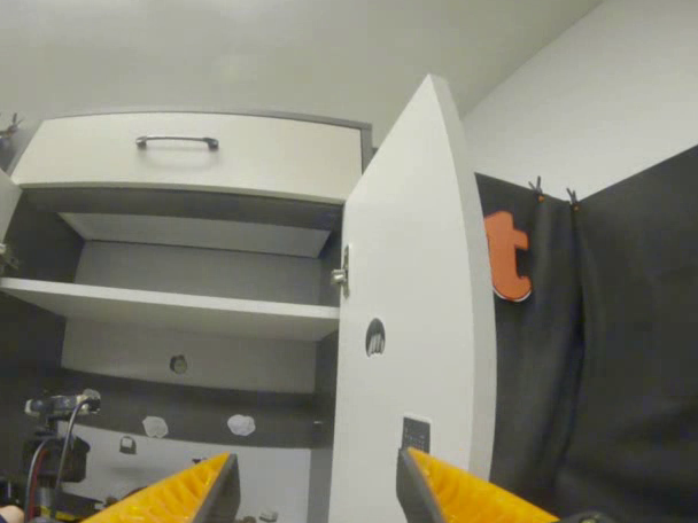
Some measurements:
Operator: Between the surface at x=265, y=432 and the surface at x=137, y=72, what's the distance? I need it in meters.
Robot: 2.047 meters
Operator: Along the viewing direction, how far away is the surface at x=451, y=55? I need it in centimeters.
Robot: 172.5 centimeters
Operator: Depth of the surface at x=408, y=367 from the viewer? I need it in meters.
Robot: 0.223 meters
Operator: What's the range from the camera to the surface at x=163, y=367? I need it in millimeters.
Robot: 583 millimeters
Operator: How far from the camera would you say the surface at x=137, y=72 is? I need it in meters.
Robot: 1.506 meters
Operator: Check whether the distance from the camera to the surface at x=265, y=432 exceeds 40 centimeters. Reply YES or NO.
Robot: YES
